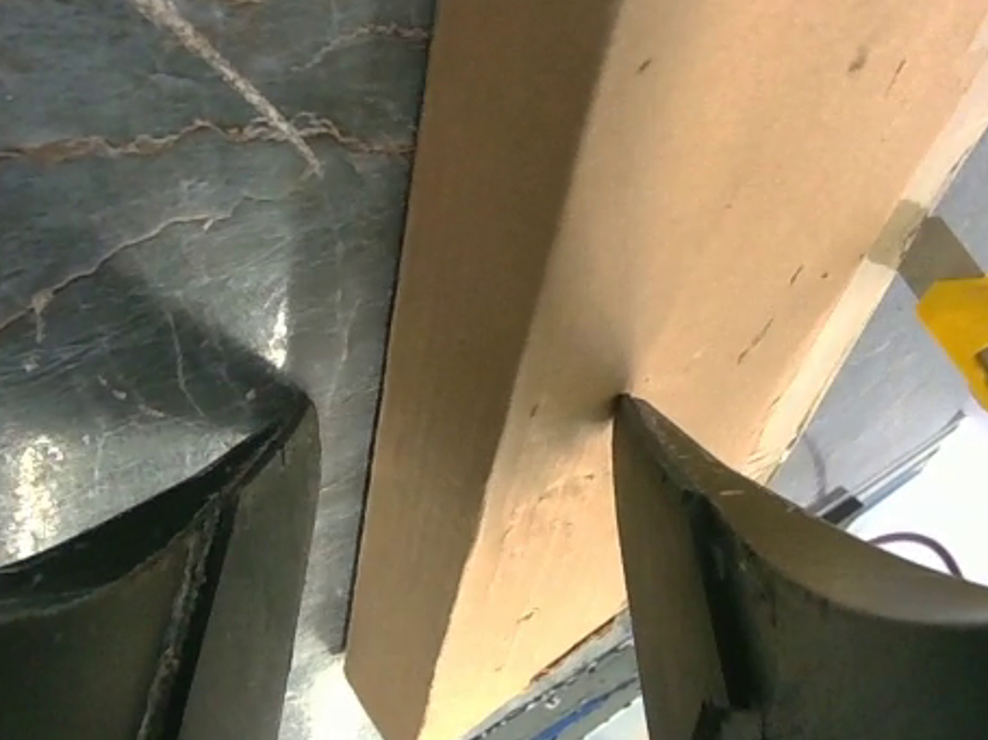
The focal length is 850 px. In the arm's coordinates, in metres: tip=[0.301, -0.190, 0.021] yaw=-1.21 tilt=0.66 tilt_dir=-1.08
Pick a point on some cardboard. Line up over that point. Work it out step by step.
Cardboard: at (717, 68)
Spot straight below the gripper: (460, 425)
Gap right in the image ≈ 0.026 m
Gap up in the image ≈ 0.068 m
Image right, in the arm's axes = (cos(yaw), sin(yaw)) = (cos(-1.21), sin(-1.21)) = (0.353, -0.936)
Image up, in the arm's axes = (-sin(yaw), cos(yaw)) = (0.936, 0.353)
Move = gap right · image right + gap up · image up = 0.026 · (0.353, -0.936) + 0.068 · (0.936, 0.353) = (0.073, 0.000) m
Target = tip + move = (0.301, -0.190) + (0.073, 0.000) = (0.374, -0.190) m
Length of the move = √(0.073² + 0.000²) = 0.073 m
Already lined up (within 0.02 m)? 0.073 ≥ 0.02, so no
